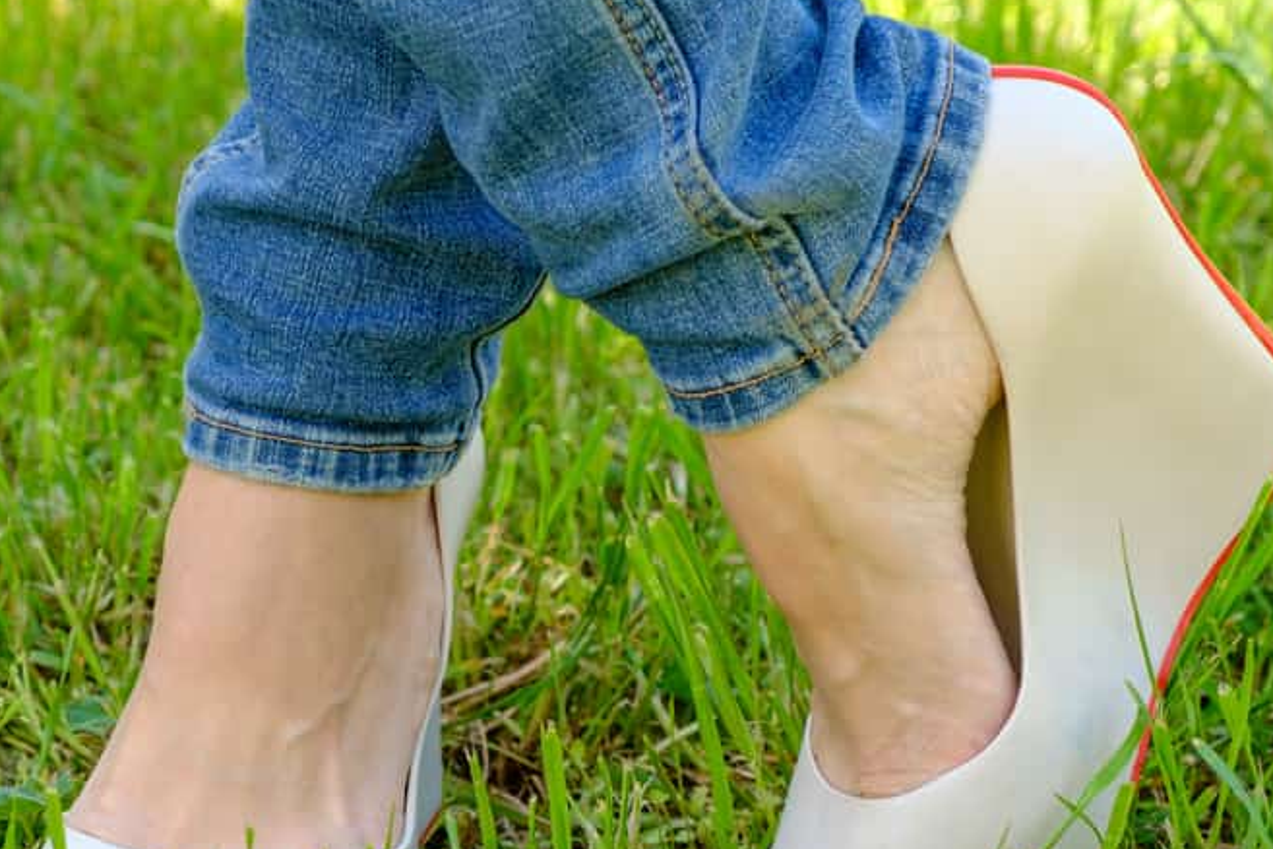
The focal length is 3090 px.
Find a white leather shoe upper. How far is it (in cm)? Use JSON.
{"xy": [1082, 530], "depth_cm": 78.3}
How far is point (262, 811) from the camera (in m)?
0.81
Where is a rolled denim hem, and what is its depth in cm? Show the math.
Location: (876, 272)
Edge pixels: (721, 431), (989, 66)
Size in pixels = sqrt((989 - 721)**2 + (431 - 66)**2) = 453 px
True size ~ 10.7 cm
Distance = focal length * true size / size in pixels = 3090 * 10.7 / 453 = 73.0 cm
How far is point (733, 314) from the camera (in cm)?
70.9
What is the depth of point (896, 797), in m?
0.77
